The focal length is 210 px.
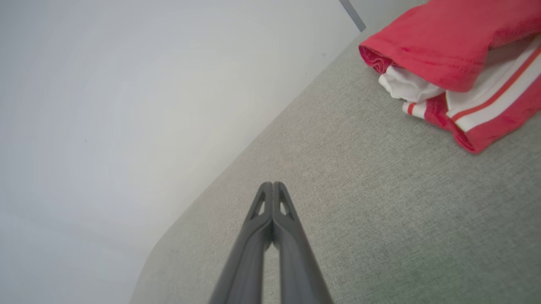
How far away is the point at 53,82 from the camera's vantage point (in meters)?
0.49

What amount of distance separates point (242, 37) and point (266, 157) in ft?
1.19

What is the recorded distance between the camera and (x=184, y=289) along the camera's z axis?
0.32 meters

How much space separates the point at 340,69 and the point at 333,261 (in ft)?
0.93

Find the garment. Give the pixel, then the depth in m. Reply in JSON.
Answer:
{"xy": [439, 54], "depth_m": 0.150}

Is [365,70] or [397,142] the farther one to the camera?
[365,70]

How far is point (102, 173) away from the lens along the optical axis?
729 mm

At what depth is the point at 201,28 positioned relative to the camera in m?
0.51

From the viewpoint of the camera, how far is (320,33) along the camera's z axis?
54.7 centimetres

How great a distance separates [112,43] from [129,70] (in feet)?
0.23

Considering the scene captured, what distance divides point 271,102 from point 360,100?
1.381ft

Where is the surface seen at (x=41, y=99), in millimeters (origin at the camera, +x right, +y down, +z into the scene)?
(-565, -131, 492)

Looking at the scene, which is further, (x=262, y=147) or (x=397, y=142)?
(x=262, y=147)

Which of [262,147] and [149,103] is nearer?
[262,147]

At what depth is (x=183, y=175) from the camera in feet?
2.53

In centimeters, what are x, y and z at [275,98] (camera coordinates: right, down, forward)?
(1.9, -16.2, 64.0)

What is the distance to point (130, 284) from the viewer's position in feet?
3.23

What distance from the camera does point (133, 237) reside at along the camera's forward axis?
0.96 metres
